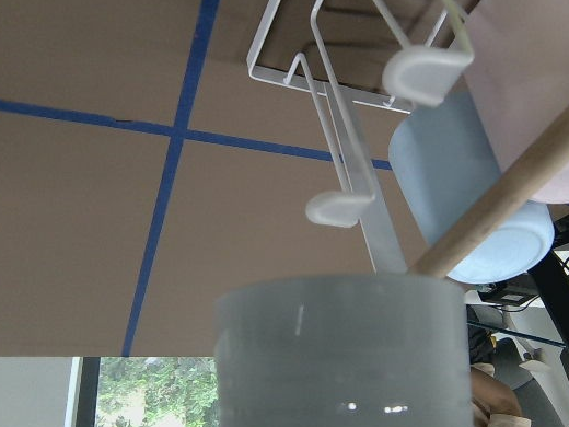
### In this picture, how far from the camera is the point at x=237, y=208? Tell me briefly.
Approximately 44.5 cm.

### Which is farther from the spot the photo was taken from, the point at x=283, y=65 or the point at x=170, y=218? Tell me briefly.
Farther: the point at x=170, y=218

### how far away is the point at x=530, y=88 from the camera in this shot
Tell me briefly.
Roughly 19.6 cm.

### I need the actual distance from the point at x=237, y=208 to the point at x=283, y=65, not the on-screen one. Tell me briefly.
15.2 cm

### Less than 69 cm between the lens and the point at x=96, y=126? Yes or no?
yes

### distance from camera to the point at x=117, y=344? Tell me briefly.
62.0 cm from the camera.

